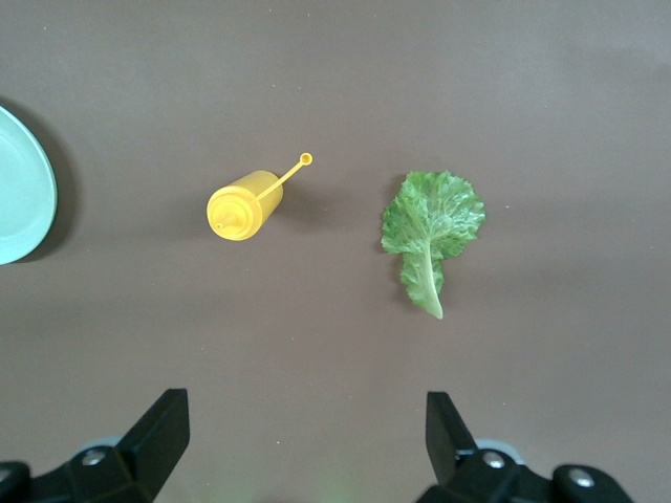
Query: Could you tell me how far apart the point at (302, 199) and the point at (403, 89) really are (cm)? Leave out the unit.
Result: 16.6
Query: From this vantage point, how far off is the point at (604, 85) (cm)? Leave out the unit.
Result: 44.2
Query: distance camera the point at (529, 325)
(in cm) Leave out the unit.
Result: 52.8
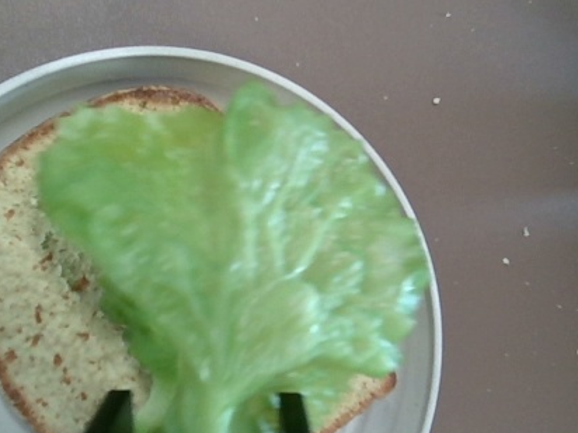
Query: Could you tell me how far apart the point at (219, 208) and the point at (466, 100) really are (cm)? Leave out the unit.
Result: 16.9
Query: From this vantage point, how far off is the point at (219, 208) (cm)? Leave out the unit.
Result: 13.9
Query: distance camera the point at (187, 310)
(in cm) Leave out the unit.
Result: 13.5
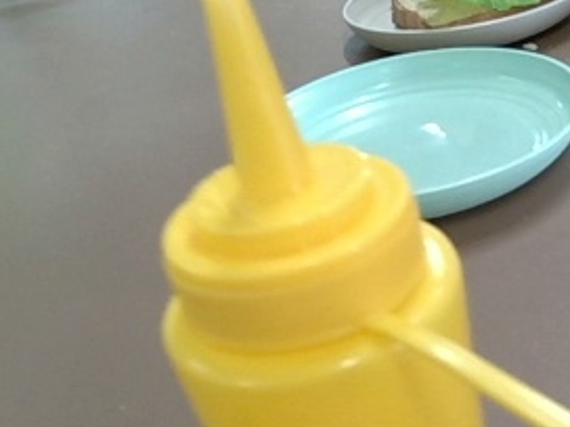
Query: Could you tell me how far apart the point at (413, 72) and the point at (369, 358) really are (cm)? Leave out the unit.
Result: 45.0
Query: From this vantage point, how far off is the point at (413, 72) (cm)? Leave out the unit.
Result: 53.6
Query: distance camera the point at (462, 189)
(in cm) Leave out the unit.
Result: 37.2
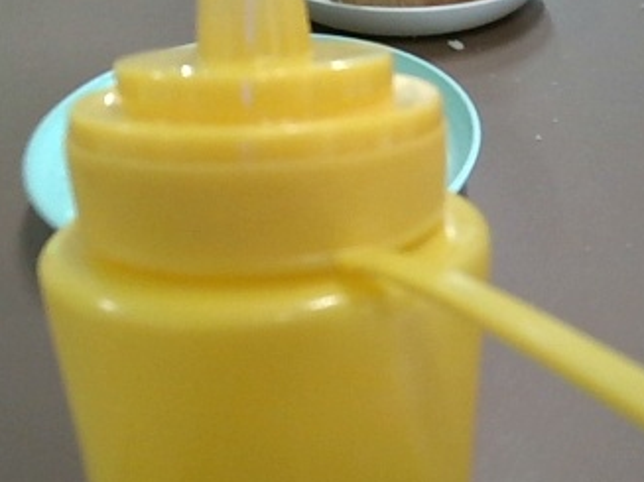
Query: Could you tell me how far apart the point at (282, 122) and the point at (568, 404) really are (cm)? Leave out the unit.
Result: 20.0
Query: From this vantage point, how far off is the point at (623, 347) (cm)? Leave out the unit.
Result: 26.4
Query: distance camera the point at (568, 404)
(in cm) Leave out the unit.
Result: 24.6
